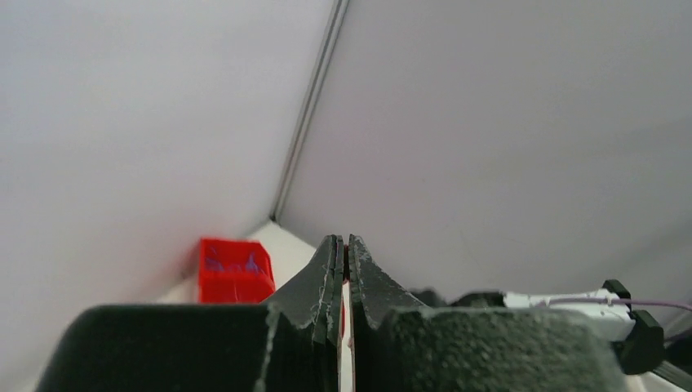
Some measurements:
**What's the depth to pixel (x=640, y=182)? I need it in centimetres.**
72.1 centimetres

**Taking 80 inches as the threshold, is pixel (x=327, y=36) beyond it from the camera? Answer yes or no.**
no

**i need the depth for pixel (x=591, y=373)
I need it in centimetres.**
3.0 centimetres

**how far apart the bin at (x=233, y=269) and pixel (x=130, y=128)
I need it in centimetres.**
41.2 centimetres

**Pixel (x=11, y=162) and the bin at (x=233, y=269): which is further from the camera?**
the bin at (x=233, y=269)

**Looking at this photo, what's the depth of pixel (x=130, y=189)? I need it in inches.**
22.2 inches

